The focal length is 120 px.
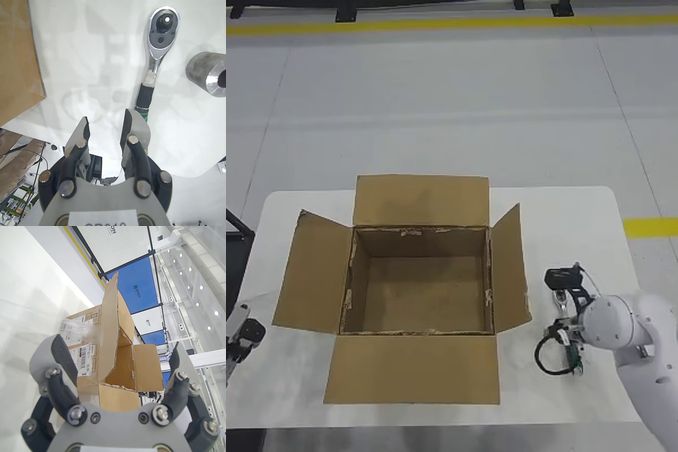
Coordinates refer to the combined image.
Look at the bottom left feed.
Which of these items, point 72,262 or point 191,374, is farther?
point 72,262

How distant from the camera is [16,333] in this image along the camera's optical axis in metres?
0.27

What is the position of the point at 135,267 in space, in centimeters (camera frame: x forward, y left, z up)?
(218.9, -43.9, 140.5)

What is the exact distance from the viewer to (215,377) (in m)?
5.05

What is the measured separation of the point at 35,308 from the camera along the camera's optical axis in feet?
1.06

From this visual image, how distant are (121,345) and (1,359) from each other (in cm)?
44.9

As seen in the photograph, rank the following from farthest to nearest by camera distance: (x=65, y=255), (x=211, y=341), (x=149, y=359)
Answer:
(x=211, y=341)
(x=65, y=255)
(x=149, y=359)

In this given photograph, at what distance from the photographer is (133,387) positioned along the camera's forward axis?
48.8 cm

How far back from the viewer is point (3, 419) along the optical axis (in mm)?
210

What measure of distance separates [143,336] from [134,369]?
3.79 m

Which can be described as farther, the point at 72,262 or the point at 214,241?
the point at 214,241

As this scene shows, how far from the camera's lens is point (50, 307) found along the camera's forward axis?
371 mm

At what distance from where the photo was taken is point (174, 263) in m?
6.22

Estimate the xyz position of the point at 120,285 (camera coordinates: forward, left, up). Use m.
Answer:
(2.556, -0.177, 1.209)

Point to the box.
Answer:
(109, 325)

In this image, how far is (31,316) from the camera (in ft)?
1.02

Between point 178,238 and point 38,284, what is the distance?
276.58 inches

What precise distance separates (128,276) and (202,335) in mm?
5277
